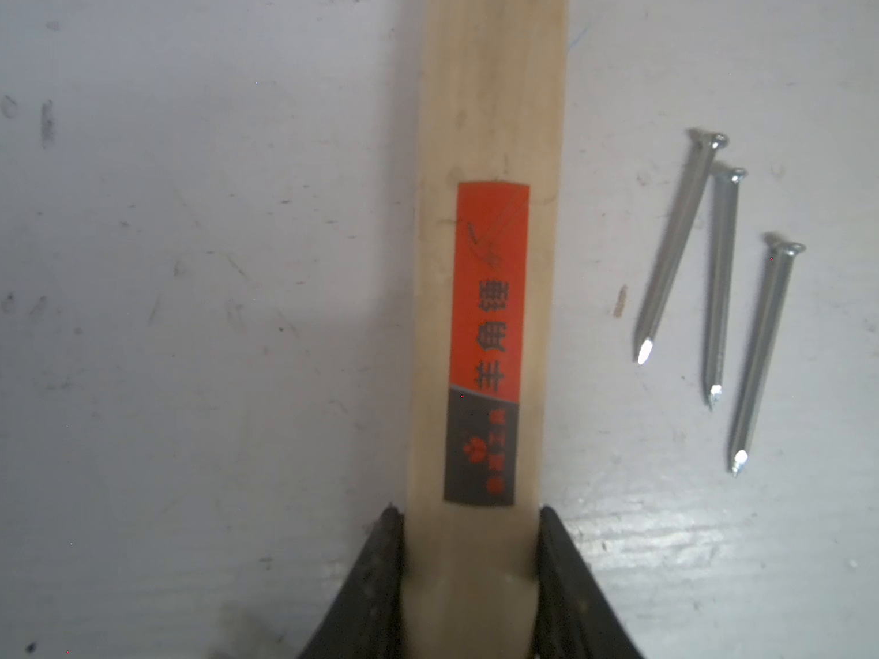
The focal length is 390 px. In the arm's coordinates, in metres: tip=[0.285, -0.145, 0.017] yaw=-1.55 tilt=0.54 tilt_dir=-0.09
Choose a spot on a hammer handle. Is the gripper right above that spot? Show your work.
Hammer handle: at (484, 117)
Spot straight below the gripper: (466, 525)
Gap right in the picture ≈ 0.003 m
Gap up in the picture ≈ 0.087 m
Picture right, in the arm's axes = (cos(yaw), sin(yaw)) = (cos(-1.55), sin(-1.55)) = (0.021, -1.000)
Picture up, in the arm's axes = (-sin(yaw), cos(yaw)) = (1.000, 0.021)
Move = gap right × picture right + gap up × picture up = 0.003 × (0.021, -1.000) + 0.087 × (1.000, 0.021) = (0.087, -0.001) m
Target = tip + move = (0.285, -0.145) + (0.087, -0.001) = (0.372, -0.146) m
Distance to move = √(0.087² + (-0.001)²) = 0.087 m
Lined up (within 0.02 m)? 0.087 ≥ 0.02, so no
